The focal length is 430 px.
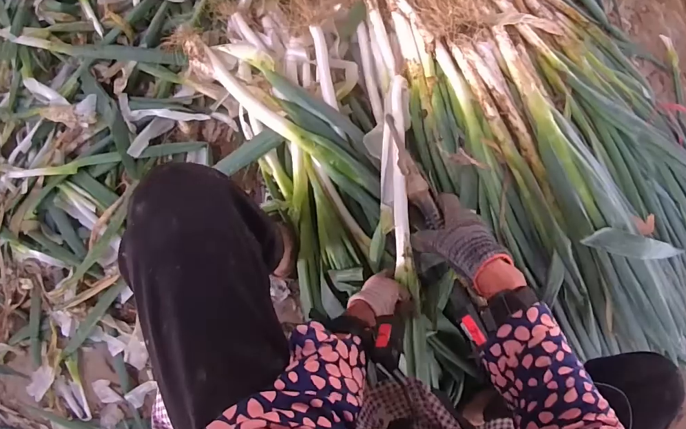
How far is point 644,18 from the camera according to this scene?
0.867 m

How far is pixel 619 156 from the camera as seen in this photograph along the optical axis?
643 millimetres

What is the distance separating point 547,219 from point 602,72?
0.376m

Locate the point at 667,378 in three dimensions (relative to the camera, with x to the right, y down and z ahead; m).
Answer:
(0.396, 0.232, 0.398)

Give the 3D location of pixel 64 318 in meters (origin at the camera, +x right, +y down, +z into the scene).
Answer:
(-0.566, 0.224, 0.698)

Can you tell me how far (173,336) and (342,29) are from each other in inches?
23.18

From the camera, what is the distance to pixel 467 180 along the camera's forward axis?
0.601 m

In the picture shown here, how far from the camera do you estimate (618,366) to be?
43.8cm

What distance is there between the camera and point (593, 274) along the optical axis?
61.3cm

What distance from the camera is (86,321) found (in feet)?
2.358

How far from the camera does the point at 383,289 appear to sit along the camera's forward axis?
1.823 ft

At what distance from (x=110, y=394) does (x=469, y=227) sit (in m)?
0.785

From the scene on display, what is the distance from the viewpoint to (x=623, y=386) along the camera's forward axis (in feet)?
1.348

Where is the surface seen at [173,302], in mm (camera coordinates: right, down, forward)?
(-139, 73, 320)

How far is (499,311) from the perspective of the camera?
16.91 inches
